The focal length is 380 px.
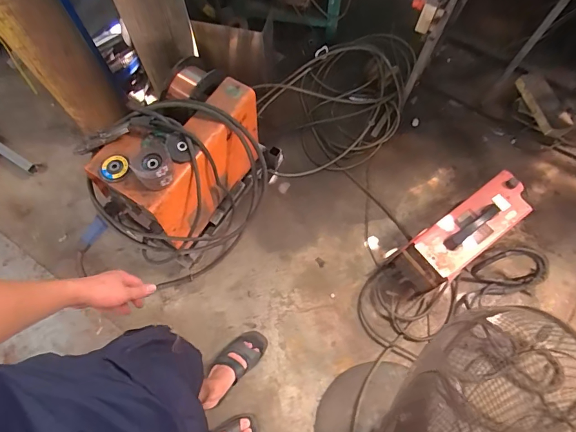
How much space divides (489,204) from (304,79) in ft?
3.076

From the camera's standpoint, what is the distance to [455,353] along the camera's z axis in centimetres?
136.2

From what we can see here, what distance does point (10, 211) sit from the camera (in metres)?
1.631

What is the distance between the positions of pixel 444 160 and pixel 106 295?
1.452 m

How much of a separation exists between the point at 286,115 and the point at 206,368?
1.063 m

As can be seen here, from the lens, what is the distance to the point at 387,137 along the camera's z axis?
167.1 cm

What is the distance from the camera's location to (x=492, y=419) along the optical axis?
1.299 metres

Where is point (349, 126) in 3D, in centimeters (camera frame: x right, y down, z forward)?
(26.0, -38.4, 165.8)

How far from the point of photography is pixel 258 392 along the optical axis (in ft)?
4.294

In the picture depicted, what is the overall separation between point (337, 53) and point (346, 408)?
1462 mm

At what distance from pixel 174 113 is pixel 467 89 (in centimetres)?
133.8

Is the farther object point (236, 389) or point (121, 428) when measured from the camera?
point (236, 389)

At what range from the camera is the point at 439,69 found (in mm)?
1870

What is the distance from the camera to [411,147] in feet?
5.470

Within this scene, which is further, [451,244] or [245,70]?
[245,70]

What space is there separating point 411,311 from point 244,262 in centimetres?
62.1

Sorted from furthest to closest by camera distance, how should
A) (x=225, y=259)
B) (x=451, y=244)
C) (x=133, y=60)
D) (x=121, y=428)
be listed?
(x=133, y=60) > (x=225, y=259) > (x=451, y=244) > (x=121, y=428)

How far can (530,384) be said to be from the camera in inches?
51.53

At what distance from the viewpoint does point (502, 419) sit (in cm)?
129.2

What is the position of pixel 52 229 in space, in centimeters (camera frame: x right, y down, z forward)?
(-101.7, 5.7, 158.0)

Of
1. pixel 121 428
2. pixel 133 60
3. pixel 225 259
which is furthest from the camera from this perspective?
pixel 133 60

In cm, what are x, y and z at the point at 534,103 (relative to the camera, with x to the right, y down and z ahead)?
(101.1, -46.8, 166.6)

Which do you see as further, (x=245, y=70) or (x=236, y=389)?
(x=245, y=70)
